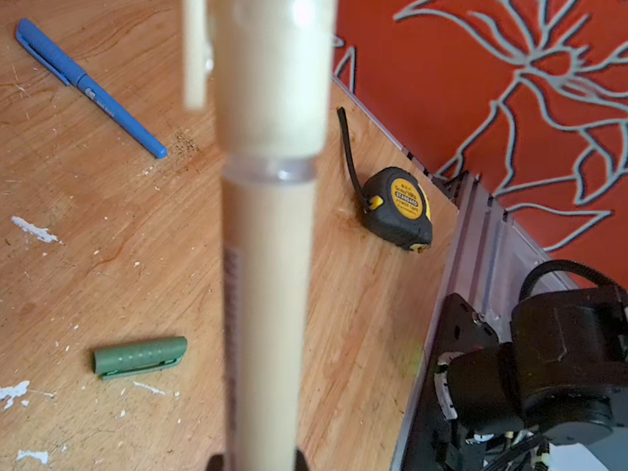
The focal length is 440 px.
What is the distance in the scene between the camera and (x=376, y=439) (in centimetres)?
34.6

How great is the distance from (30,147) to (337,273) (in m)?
0.260

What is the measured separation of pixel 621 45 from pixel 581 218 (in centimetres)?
20.6

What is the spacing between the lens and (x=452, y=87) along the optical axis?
1.898ft

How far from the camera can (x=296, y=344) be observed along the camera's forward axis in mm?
58

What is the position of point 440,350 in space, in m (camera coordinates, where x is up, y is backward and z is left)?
(-0.099, -0.430, -0.112)

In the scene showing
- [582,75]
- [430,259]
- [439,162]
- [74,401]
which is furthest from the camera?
[439,162]

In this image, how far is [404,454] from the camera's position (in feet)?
1.180

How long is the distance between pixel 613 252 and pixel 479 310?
0.250m

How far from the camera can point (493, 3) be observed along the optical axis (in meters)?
0.513

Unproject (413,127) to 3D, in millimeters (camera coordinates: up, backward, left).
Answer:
(138, -626, -129)

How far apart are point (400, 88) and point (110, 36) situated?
380 mm

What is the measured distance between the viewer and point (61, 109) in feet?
0.959

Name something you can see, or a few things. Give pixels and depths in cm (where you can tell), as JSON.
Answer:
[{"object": "tan cap", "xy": [277, 7], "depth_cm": 4.3}, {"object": "yellow-and-black tape measure", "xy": [399, 206], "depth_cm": 43.4}, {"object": "green cap", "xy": [140, 357], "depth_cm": 24.8}, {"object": "blue pen", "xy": [86, 85], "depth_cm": 30.3}, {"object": "tan pen", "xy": [264, 324]}]

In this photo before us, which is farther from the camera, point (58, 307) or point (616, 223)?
point (616, 223)

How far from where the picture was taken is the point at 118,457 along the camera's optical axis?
0.230 meters

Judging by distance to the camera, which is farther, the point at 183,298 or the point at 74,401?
the point at 183,298

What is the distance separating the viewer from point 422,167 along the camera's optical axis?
60.3 centimetres
